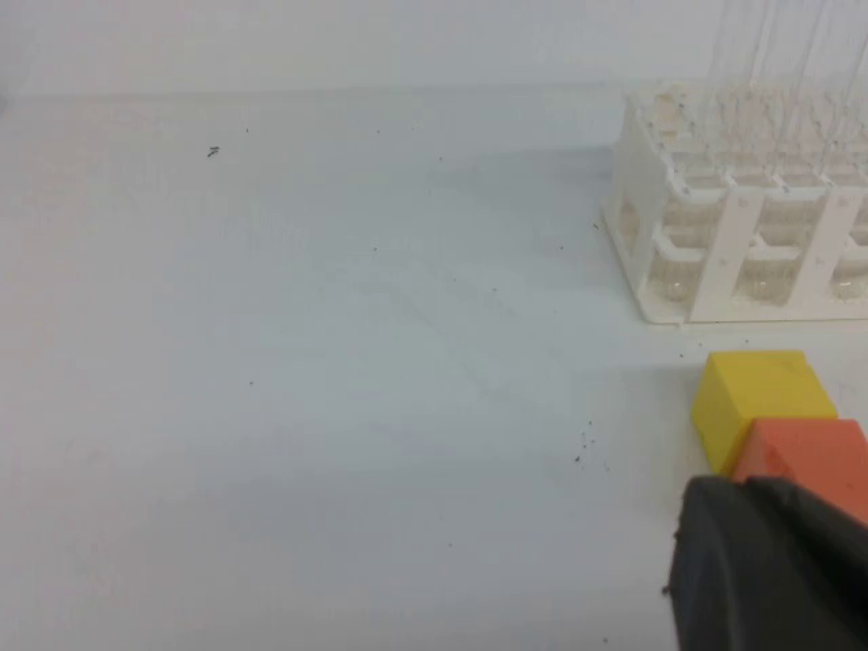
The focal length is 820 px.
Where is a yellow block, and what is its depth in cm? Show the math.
Pixel: (746, 385)
Opposite edges: (697, 426), (809, 365)
Span in pixels = √((809 - 697)² + (426 - 365)²) = 128 px
Real span ≈ 4.9 cm
Distance = focal length · real span / span in pixels = 820 · 4.9 / 128 = 31.4 cm
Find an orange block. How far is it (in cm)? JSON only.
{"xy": [821, 453], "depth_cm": 28.2}
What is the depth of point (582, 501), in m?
0.32
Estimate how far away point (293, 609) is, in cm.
27.8
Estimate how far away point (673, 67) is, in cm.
63.3
